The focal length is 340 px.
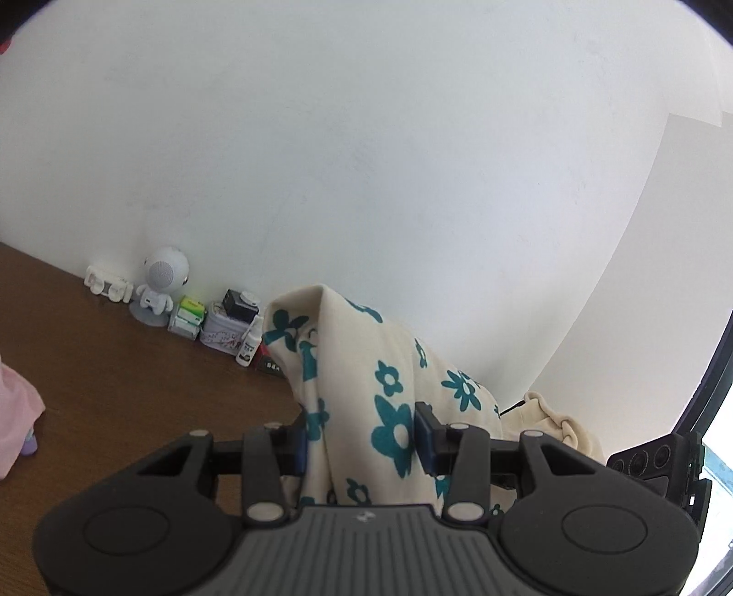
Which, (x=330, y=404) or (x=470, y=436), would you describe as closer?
(x=470, y=436)

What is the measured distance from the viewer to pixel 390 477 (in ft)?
0.394

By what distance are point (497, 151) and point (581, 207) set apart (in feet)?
1.469

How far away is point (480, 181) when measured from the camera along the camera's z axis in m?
0.722

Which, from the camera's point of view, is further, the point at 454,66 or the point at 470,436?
the point at 454,66

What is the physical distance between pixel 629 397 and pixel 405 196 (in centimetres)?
105.8

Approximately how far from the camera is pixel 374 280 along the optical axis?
74.4cm

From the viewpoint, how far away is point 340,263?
693mm

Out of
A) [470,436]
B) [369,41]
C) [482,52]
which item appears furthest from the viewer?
[482,52]

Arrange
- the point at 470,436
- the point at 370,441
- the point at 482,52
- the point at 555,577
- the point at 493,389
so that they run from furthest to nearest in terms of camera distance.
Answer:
the point at 493,389 → the point at 482,52 → the point at 370,441 → the point at 470,436 → the point at 555,577

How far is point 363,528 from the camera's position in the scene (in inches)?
2.15

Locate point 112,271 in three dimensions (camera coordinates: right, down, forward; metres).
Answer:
(-0.470, -0.115, 0.497)

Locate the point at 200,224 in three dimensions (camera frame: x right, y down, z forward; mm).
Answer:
(-298, -194, 540)

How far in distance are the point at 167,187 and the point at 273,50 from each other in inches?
12.04

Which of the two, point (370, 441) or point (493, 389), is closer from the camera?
point (370, 441)

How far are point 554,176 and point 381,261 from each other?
595 mm

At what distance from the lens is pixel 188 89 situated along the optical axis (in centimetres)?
40.6

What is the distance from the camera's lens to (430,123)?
1.994 feet

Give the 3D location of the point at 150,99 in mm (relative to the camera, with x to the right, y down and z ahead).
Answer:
(-362, -392, 385)

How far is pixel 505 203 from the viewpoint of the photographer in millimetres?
783

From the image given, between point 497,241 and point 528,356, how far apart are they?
523mm

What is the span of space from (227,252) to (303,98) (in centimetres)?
31.7

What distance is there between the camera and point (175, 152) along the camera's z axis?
455 mm
